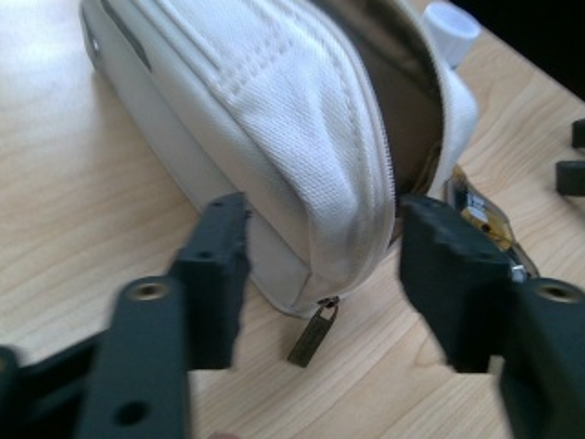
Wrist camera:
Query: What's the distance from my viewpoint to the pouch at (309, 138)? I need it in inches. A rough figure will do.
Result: 4 inches
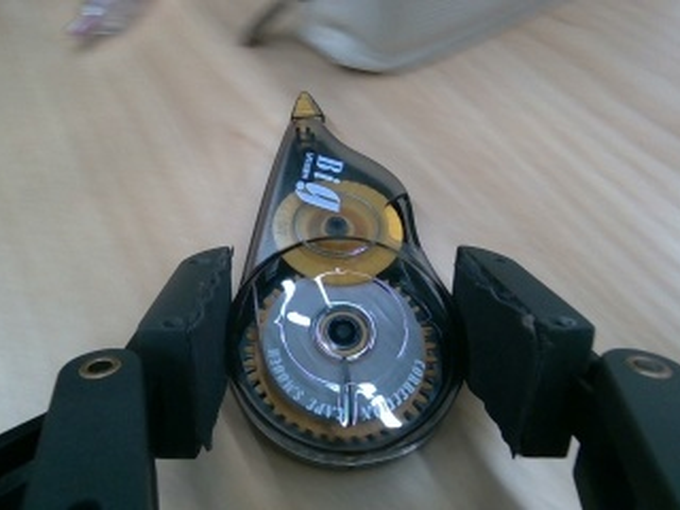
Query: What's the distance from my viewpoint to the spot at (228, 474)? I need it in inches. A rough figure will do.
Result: 4 inches
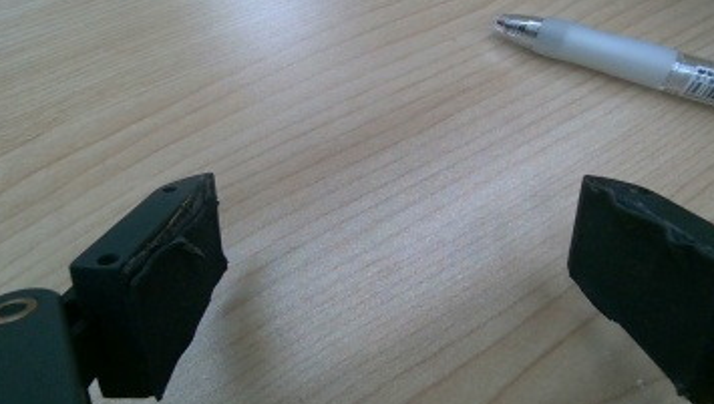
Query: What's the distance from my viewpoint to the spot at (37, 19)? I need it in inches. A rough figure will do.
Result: 6 inches
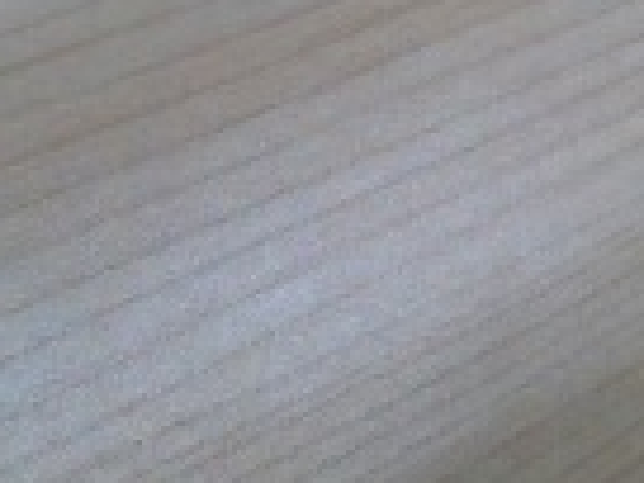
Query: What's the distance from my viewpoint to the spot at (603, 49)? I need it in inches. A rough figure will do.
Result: 5 inches
